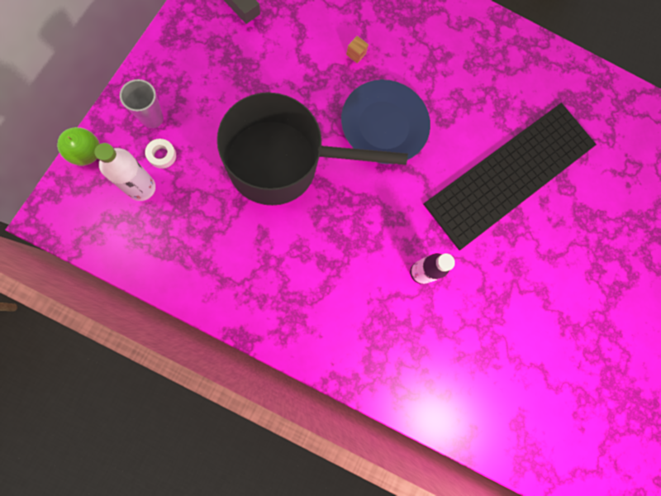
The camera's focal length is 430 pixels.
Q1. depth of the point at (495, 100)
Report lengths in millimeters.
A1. 1022 mm.

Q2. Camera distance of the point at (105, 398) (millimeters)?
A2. 1561 mm.

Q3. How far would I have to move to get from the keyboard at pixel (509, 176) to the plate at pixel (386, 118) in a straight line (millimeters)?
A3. 308 mm.

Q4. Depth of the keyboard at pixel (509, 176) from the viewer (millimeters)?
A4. 974 mm.

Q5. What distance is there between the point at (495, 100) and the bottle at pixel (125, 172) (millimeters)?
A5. 828 mm.

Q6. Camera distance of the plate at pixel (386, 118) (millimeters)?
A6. 980 mm.

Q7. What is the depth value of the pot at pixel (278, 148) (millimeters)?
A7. 941 mm.

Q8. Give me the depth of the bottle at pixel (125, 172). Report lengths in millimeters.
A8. 763 mm.

